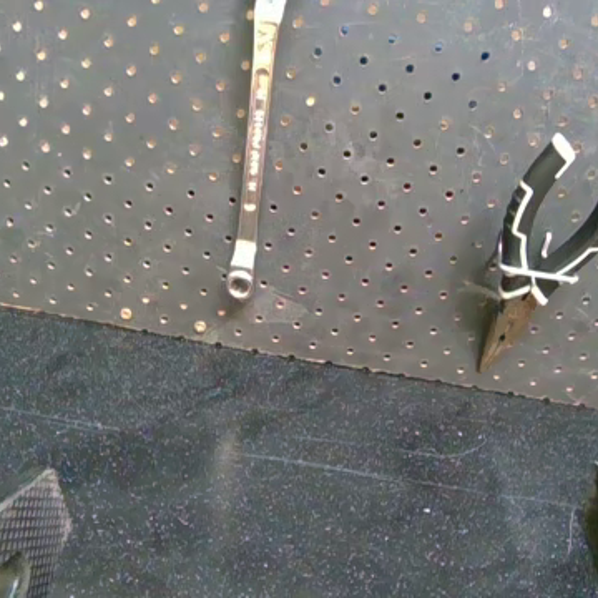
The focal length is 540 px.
### how far up or down should you move the gripper, in its own frame, to line up on the wrench at column 258, row 151 (millimetres)? Just the number. Use signs: + is up.
12

### Estimate how far the wrench at column 258, row 151 sits to the left or right of the gripper tips. Report lengths in millimetres. Just the number. Use signs: + is left.
47

### Compute the distance along the gripper's forward axis from the finger tips to the wrench at column 258, row 151. Report lengths in millimetres. Just the number.
244

